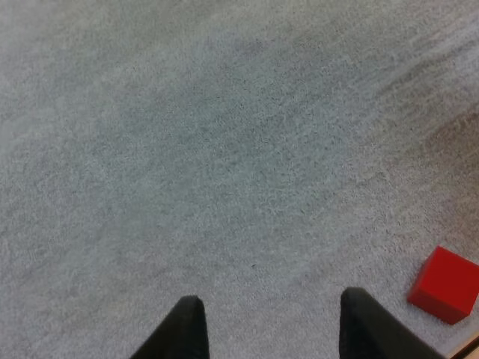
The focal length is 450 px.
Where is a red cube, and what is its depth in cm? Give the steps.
Position in the image: (445, 284)
Opposite edges: (433, 315), (461, 257)
Apparent span = √((461 − 433)² + (315 − 257)²) = 64 px
Real span ≈ 5.2 cm
Distance from the camera = focal length × real span ÷ apparent span = 450 × 5.2 ÷ 64 = 36.6 cm
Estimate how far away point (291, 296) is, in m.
0.382
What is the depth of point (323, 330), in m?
0.369
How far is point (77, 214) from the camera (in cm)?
43.4
